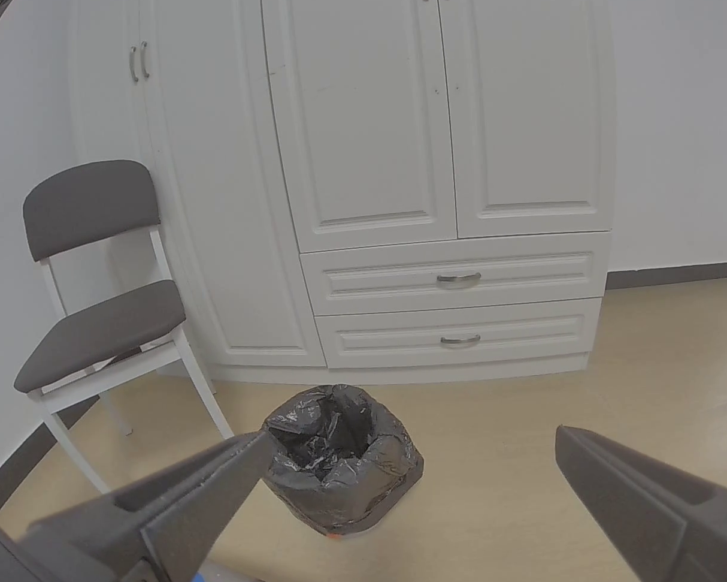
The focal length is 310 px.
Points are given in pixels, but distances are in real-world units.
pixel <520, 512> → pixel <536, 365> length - 441 mm
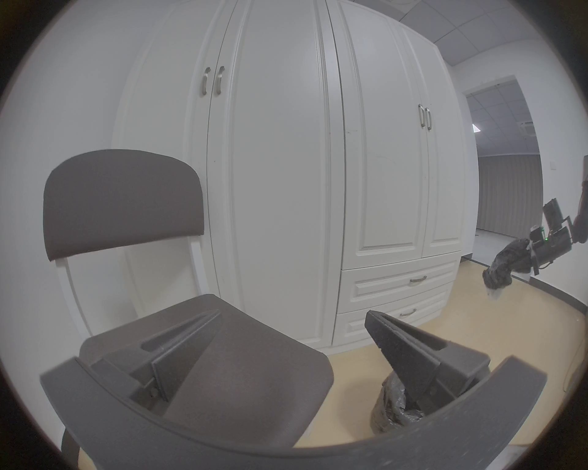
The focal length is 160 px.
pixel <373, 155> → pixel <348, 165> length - 102 mm
